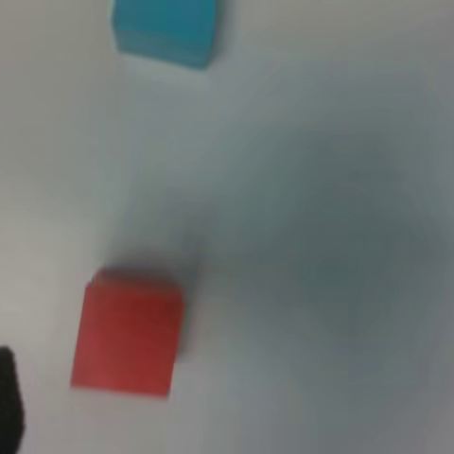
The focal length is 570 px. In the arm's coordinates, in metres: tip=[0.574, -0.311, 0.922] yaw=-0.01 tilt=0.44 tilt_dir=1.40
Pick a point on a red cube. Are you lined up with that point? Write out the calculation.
Red cube: at (128, 337)
Where the gripper would land: (197, 302)
Error right in the picture ≈ -0.031 m
Error up in the picture ≈ -0.009 m
Picture right, in the arm's axes = (cos(yaw), sin(yaw)) = (cos(-0.01), sin(-0.01)) = (1.000, -0.010)
Picture up, in the arm's axes = (-sin(yaw), cos(yaw)) = (0.010, 1.000)
Move = error right × picture right + error up × picture up = -0.031 × (1.000, -0.010) + (-0.009) × (0.010, 1.000) = (-0.031, -0.009) m
Goal = tip + move = (0.574, -0.311) + (-0.031, -0.009) = (0.543, -0.320) m
Distance to move = √((-0.031)² + (-0.009)²) = 0.032 m
Lined up (within 0.02 m)? 0.032 ≥ 0.02, so no
